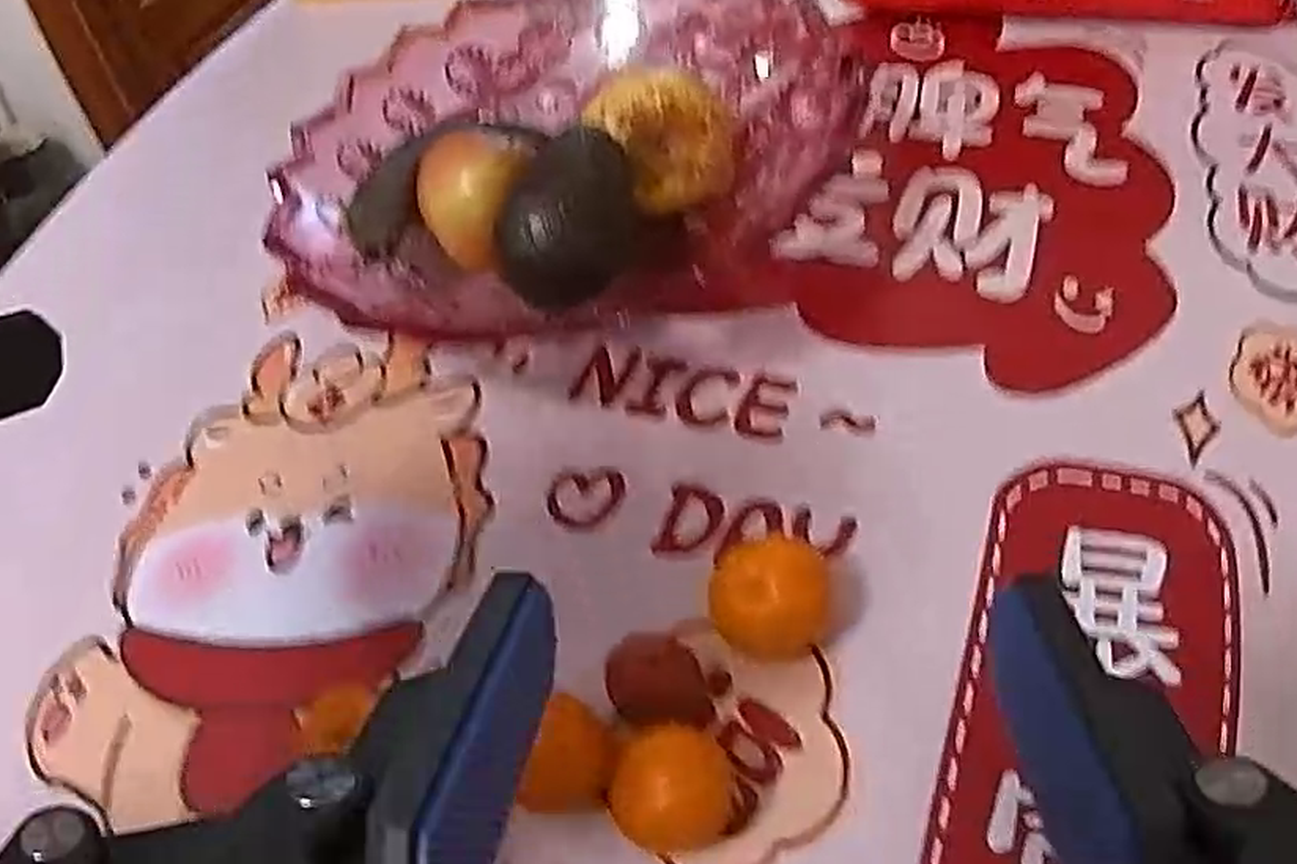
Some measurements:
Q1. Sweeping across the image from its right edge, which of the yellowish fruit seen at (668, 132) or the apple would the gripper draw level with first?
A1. The yellowish fruit

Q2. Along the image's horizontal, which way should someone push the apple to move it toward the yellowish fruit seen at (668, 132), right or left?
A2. Right

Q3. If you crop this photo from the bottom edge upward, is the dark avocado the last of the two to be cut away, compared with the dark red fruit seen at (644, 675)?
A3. Yes

